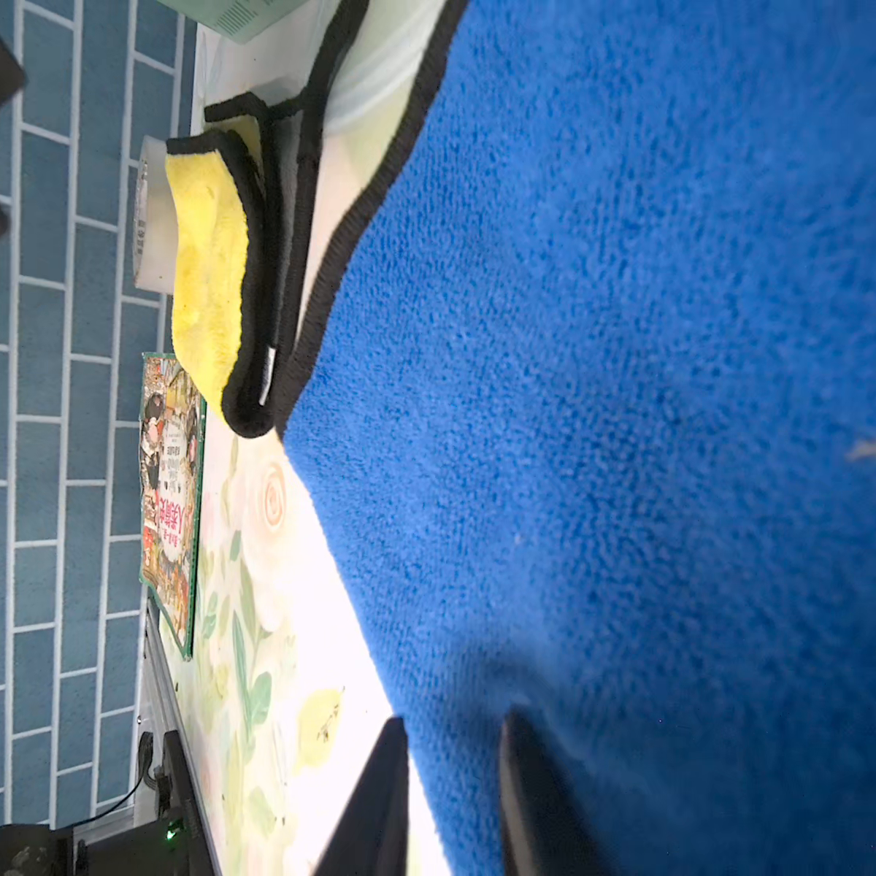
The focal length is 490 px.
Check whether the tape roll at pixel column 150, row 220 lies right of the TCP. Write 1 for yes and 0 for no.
0

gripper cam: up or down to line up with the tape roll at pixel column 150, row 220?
up

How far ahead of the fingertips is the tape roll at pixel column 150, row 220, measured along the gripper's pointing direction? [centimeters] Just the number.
29.6

